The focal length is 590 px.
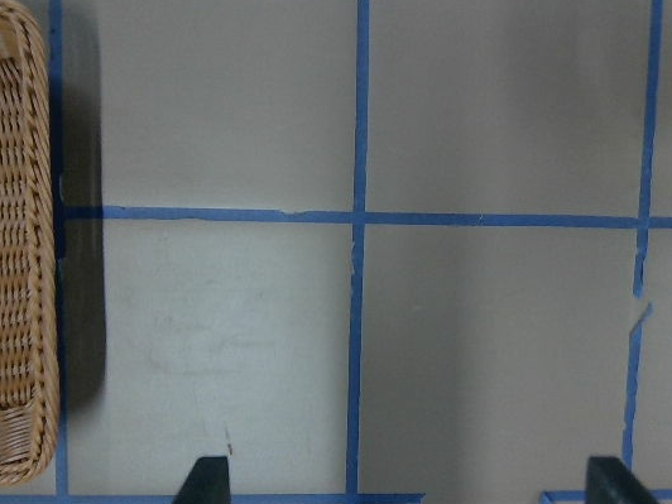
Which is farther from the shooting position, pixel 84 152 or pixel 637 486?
pixel 84 152

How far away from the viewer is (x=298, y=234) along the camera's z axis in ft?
1.58

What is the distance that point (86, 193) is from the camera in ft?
1.57

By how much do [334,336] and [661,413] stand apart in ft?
0.96

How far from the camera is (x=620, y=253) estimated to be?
48.7cm

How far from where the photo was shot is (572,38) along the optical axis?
0.47m

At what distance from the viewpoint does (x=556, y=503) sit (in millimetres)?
502

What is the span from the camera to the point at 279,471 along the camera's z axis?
1.631 feet

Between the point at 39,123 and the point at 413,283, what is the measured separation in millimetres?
301

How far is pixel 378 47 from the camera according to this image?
473 mm

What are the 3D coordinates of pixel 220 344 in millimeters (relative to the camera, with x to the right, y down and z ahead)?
(-96, 77, 489)

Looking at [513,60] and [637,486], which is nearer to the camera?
[637,486]

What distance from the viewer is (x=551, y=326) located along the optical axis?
491 mm

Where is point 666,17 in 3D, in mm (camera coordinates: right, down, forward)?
(272, -194, 474)

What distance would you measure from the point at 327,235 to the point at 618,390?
28.4cm

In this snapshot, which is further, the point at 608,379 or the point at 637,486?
the point at 608,379

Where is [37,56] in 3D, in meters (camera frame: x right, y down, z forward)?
(-0.202, -0.132, 0.405)

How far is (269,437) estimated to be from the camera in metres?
0.49

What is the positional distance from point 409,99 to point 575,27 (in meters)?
0.15

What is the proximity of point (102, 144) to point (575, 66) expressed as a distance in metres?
0.39

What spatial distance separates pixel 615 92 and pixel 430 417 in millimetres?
313
